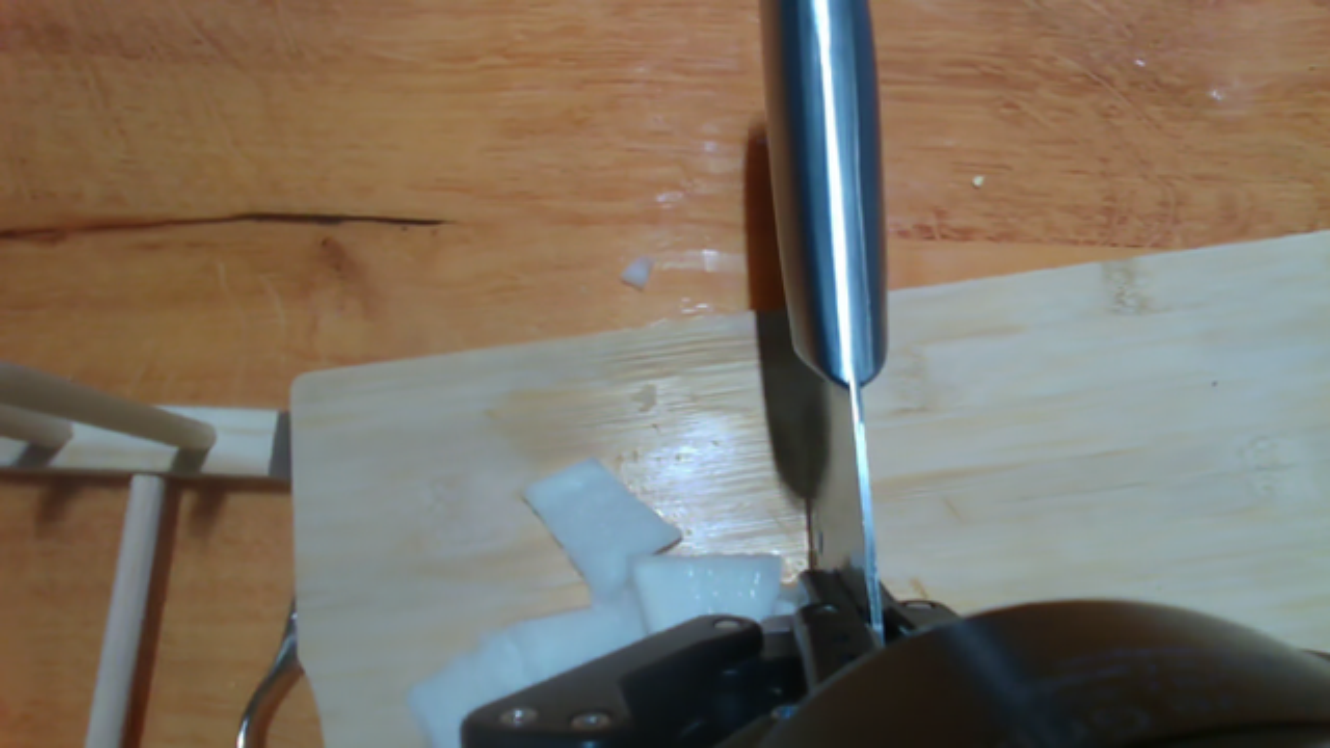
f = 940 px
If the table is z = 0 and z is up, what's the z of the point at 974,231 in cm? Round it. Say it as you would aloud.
Zero centimetres
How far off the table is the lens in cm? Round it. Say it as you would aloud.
Twenty-eight centimetres
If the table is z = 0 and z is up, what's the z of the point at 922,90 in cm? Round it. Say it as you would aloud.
Zero centimetres
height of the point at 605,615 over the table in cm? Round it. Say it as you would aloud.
Three centimetres
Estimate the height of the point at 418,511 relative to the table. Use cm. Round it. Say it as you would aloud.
Two centimetres
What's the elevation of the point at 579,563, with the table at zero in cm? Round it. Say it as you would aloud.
Two centimetres
